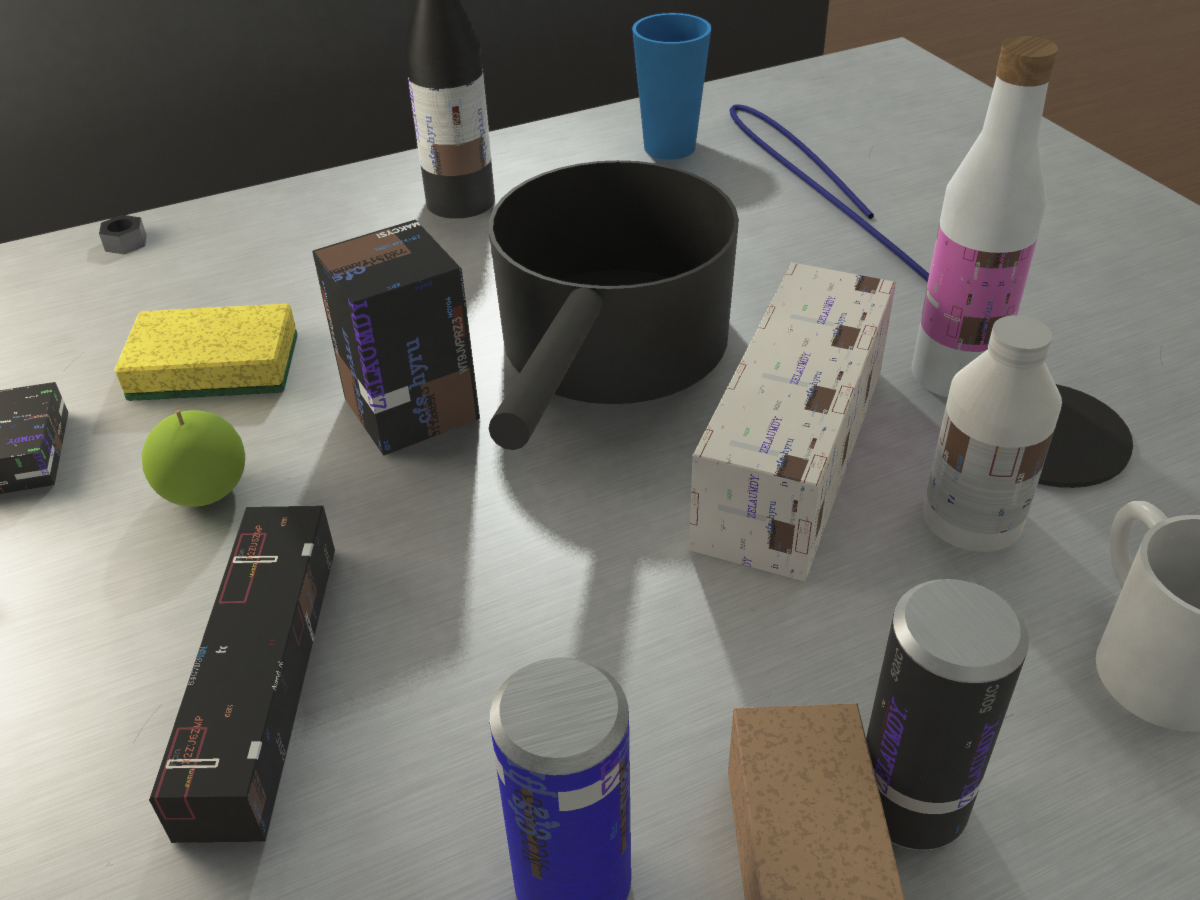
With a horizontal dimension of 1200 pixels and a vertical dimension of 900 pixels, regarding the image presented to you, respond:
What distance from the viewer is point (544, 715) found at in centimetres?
43.0

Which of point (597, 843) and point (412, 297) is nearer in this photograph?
point (597, 843)

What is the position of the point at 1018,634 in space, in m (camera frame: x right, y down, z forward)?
(0.166, 0.073, 0.453)

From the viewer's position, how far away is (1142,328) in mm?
829

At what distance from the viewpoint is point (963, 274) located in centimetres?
71.5

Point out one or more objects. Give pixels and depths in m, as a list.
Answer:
- bottle [988,221]: 0.686 m

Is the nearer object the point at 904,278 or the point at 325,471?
the point at 325,471

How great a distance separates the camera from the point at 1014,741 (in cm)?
57.2

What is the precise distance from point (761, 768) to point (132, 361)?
1.709 ft

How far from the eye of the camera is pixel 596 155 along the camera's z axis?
1.051m

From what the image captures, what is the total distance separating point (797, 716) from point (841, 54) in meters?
0.887

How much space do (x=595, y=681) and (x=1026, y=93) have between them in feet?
1.414

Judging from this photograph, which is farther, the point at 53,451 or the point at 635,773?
the point at 53,451

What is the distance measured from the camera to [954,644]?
1.477ft

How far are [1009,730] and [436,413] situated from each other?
15.48 inches

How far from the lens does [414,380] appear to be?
2.369 ft

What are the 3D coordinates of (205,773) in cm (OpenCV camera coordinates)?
(-18.1, 14.9, 52.5)

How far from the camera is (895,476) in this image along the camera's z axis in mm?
719
